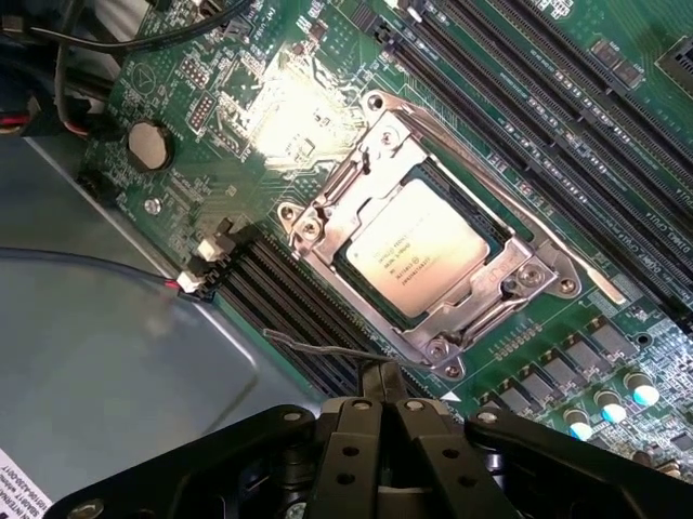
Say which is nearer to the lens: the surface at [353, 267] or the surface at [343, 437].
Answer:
That's the surface at [343, 437].
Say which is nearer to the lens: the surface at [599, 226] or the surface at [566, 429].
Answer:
That's the surface at [599, 226].
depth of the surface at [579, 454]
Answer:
The surface at [579, 454] sits about 88mm away.
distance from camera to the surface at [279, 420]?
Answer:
The camera is 104mm from the surface at [279, 420].
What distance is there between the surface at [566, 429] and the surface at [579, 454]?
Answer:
Estimated: 93mm.
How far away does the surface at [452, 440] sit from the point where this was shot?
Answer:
It's about 92mm away.
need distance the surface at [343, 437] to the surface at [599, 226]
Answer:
Around 109mm.
